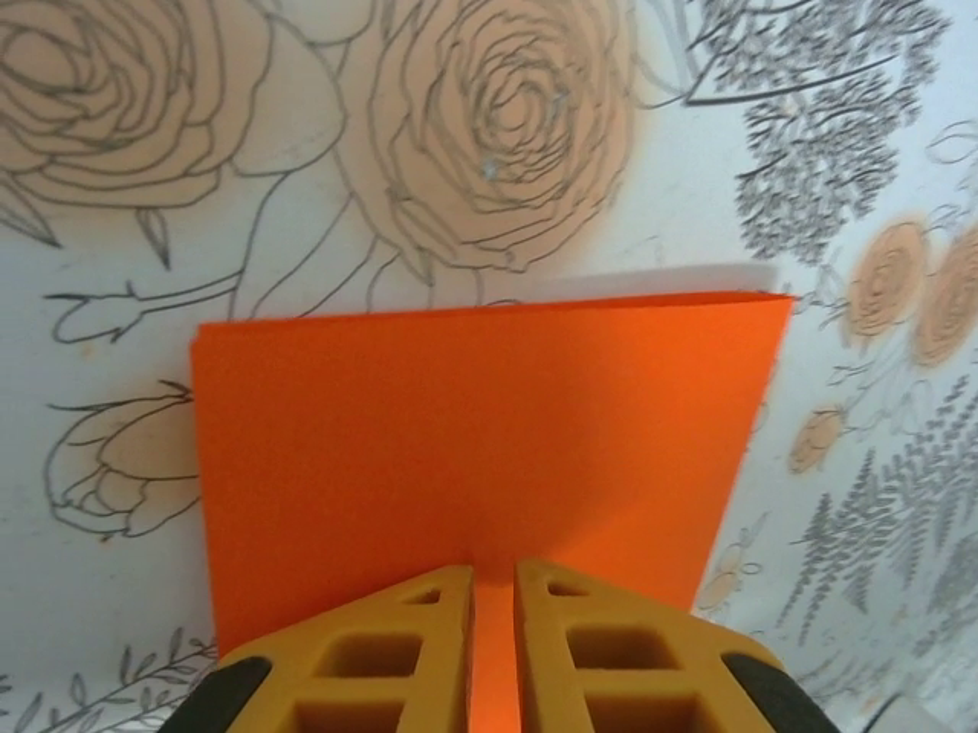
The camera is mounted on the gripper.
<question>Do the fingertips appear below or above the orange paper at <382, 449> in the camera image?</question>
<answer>below</answer>
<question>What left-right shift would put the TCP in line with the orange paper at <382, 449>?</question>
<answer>1.4 centimetres to the left</answer>
